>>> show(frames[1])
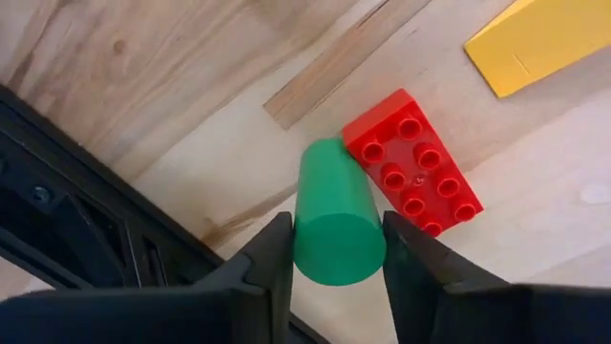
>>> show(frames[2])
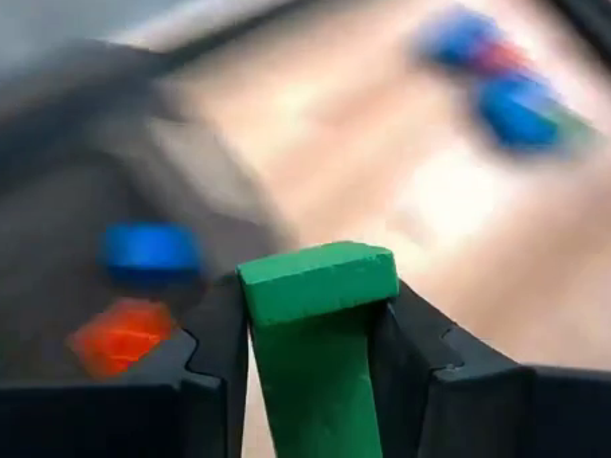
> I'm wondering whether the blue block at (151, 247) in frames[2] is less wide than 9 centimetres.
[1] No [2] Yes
2
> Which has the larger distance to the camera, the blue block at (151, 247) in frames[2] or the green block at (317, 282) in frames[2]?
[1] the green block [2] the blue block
2
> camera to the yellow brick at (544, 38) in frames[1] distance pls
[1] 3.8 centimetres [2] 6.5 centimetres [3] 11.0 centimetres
3
